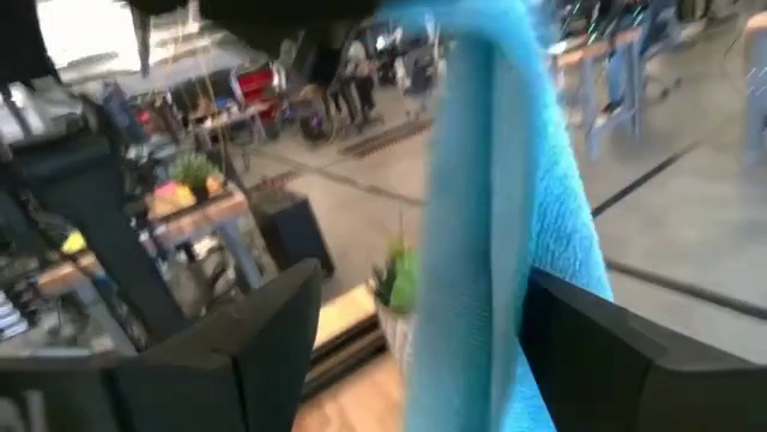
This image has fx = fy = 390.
[request] in my own camera frame should I move up or down so I'm pointing straight at the hanging towel at <485, 204>
[reply] Nudge it up.
[request] need to line the fingers up with the hanging towel at <485, 204>, which way, left or right?
[reply] Right.
[request] What's the depth to the hanging towel at <485, 204>, in inches?
[reply] Roughly 3.7 inches from the viewpoint.
